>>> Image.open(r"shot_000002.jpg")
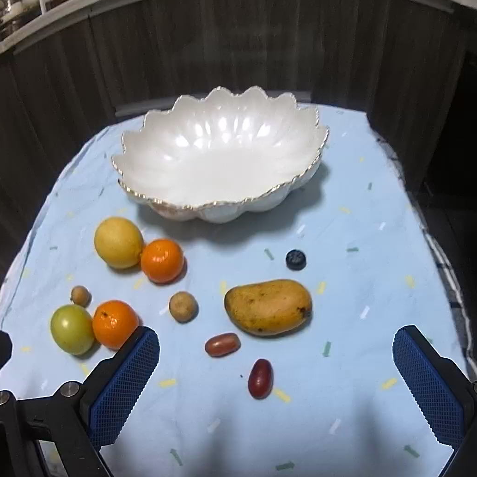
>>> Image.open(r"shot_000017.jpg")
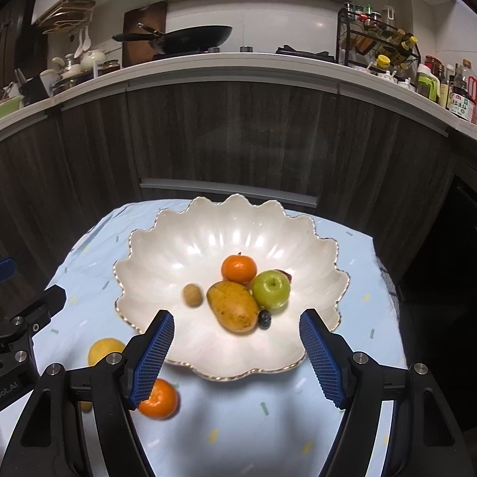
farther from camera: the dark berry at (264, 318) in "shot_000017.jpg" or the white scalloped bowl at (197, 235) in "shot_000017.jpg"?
the white scalloped bowl
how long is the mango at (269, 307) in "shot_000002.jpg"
~7.2 cm
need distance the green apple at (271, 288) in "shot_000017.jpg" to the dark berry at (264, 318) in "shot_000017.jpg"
~3.7 cm
